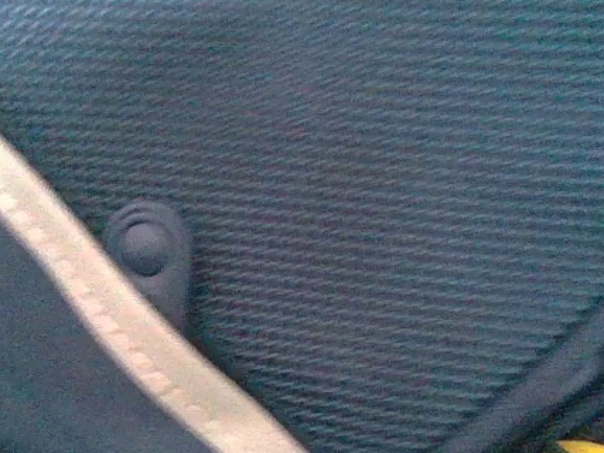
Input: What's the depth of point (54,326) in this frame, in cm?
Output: About 9.1 cm.
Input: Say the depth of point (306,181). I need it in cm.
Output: The depth is 9.1 cm.
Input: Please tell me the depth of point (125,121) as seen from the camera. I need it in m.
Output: It's roughly 0.091 m from the lens.
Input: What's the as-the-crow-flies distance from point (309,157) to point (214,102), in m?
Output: My estimate is 0.018 m.
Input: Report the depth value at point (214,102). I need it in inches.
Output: Maybe 3.6 in.
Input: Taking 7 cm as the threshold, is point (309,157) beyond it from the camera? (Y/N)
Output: Y.
